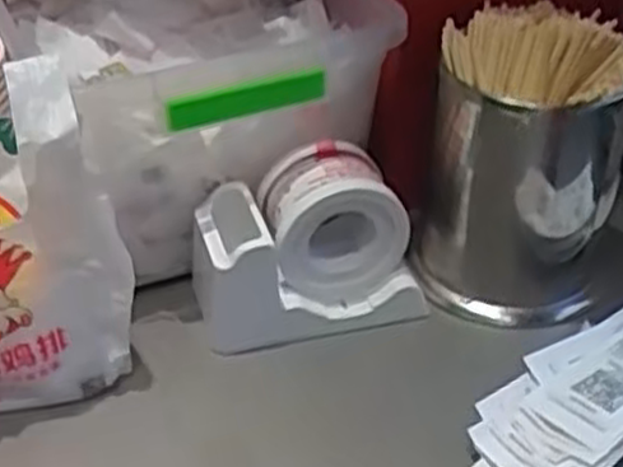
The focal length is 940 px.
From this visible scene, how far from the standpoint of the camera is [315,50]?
0.613 m

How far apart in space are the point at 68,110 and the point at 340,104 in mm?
194

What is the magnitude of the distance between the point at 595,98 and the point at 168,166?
271 millimetres

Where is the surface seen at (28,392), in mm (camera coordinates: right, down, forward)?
(-179, 101, 580)

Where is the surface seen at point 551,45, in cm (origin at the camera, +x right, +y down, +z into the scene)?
(15.8, -12.5, 64.6)

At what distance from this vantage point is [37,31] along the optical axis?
699 millimetres

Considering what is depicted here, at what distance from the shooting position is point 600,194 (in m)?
0.657

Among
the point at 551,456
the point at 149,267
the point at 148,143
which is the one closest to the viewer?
the point at 551,456

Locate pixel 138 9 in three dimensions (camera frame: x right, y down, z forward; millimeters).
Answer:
(-132, -170, 712)

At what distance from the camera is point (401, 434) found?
2.118 ft

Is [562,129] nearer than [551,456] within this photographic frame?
No

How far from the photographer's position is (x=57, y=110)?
0.508 meters

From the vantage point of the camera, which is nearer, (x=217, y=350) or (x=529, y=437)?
(x=529, y=437)

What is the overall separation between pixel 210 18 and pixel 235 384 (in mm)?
290

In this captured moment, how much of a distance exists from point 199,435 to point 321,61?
0.265 metres

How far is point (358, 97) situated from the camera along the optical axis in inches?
25.70

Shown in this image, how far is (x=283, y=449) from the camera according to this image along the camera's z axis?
648 mm

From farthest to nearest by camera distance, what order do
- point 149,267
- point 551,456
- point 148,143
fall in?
1. point 149,267
2. point 148,143
3. point 551,456

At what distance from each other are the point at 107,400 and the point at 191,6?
31.6cm

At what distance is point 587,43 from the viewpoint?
24.99 inches

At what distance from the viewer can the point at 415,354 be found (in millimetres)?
641

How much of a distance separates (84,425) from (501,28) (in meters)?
0.383

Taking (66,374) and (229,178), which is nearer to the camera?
(66,374)
